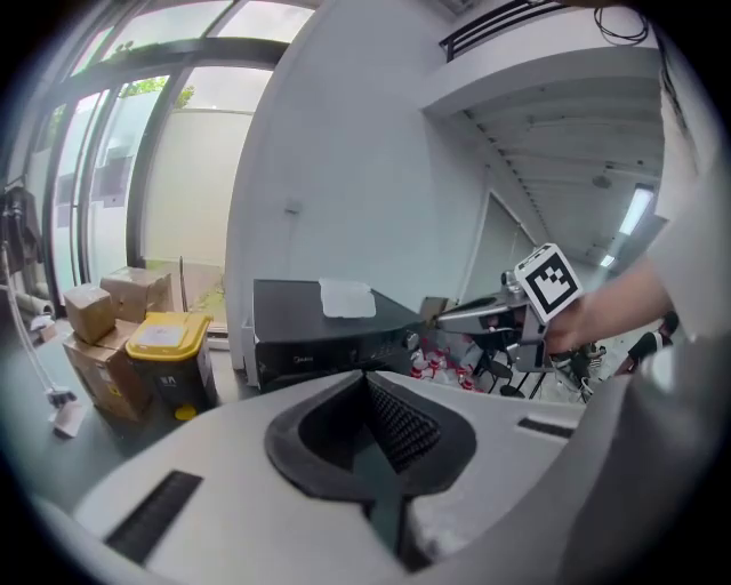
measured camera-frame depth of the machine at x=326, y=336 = 41 cm
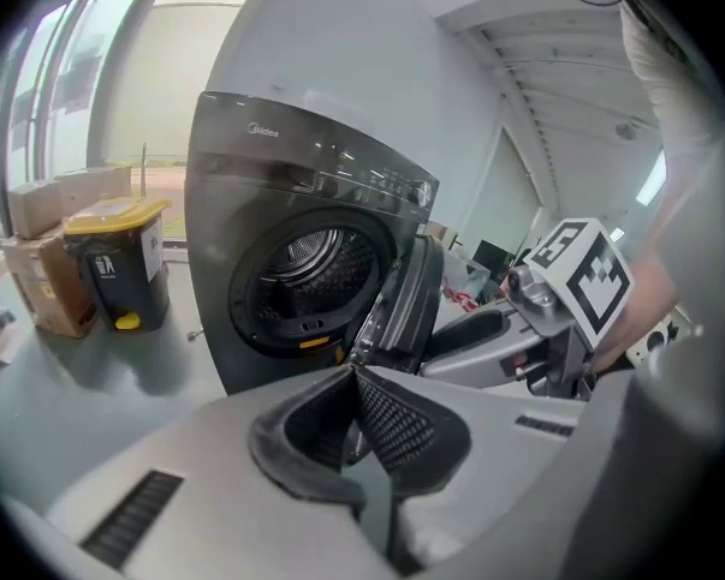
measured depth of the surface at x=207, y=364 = 61 cm
